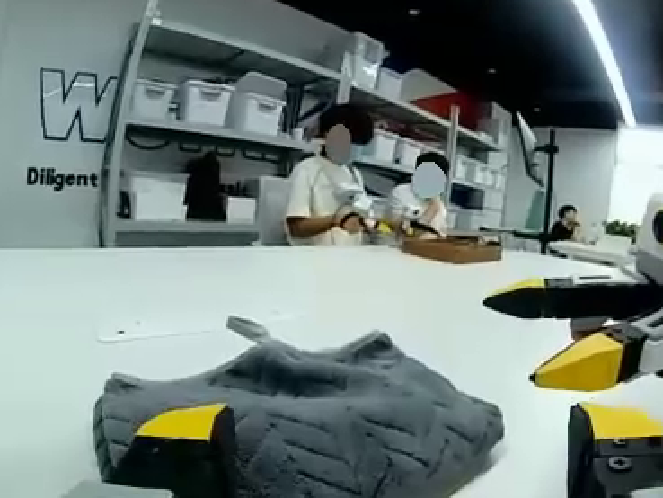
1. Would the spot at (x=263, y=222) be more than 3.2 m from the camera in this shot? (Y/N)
N
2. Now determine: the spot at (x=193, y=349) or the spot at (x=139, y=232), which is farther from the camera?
the spot at (x=139, y=232)
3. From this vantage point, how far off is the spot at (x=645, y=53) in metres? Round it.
around 2.5 m
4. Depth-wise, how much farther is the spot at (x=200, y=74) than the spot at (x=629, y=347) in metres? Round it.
around 2.3 m
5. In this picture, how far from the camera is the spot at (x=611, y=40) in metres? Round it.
around 2.6 m
